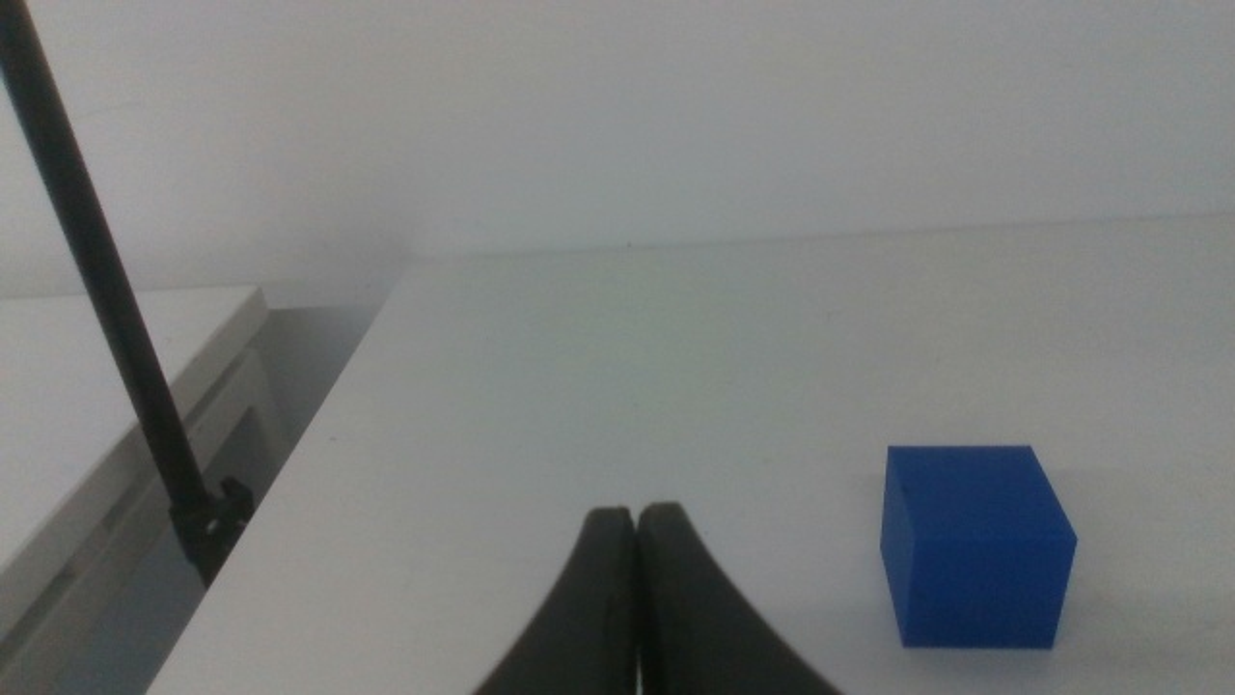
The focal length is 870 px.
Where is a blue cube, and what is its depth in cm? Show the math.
Position in the image: (975, 547)
Edges: (978, 446), (978, 647)
Size in the image = 647 - 446 = 201 px
Actual size ≈ 6.9 cm
Depth = focal length · actual size / size in the image = 870 · 6.9 / 201 = 29.9 cm
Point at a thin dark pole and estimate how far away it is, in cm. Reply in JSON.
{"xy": [107, 290], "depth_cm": 40.4}
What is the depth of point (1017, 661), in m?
0.295
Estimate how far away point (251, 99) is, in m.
0.587
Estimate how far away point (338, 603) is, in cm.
34.6
